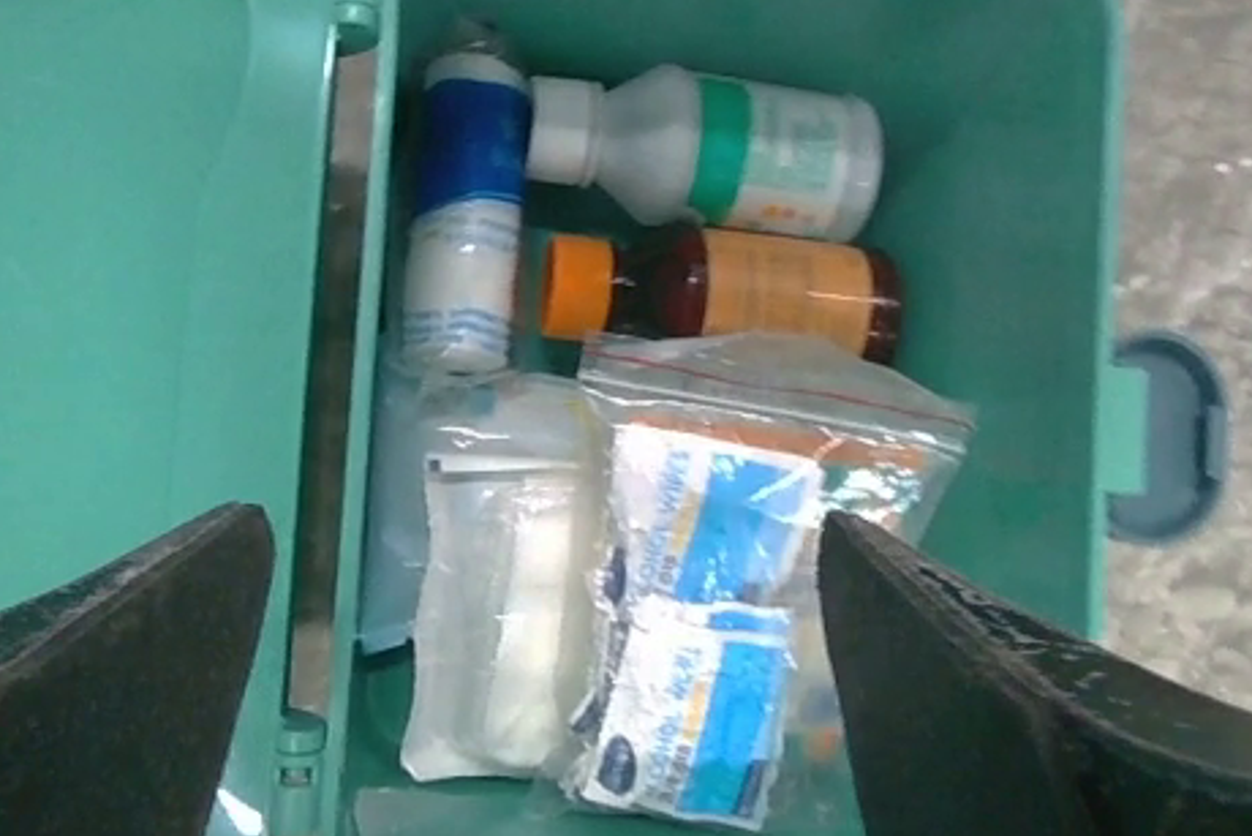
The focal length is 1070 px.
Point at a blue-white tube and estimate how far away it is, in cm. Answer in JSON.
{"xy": [464, 213], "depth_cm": 27.8}
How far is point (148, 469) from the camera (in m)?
0.219
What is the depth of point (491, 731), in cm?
27.5
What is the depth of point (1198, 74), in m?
0.378
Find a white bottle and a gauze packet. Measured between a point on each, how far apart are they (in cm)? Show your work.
White bottle: pixel (736, 151), depth ~ 29.1 cm
Gauze packet: pixel (493, 622), depth ~ 27.3 cm
Gap across the image ~ 14.1 cm
Depth gap = 29.1 - 27.3 = 1.8 cm
Straight-line distance = sqrt(gap across the image**2 + depth gap**2) = sqrt(14.1**2 + 1.8**2) = 14.2 cm
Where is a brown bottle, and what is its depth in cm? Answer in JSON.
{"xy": [722, 287], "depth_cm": 29.1}
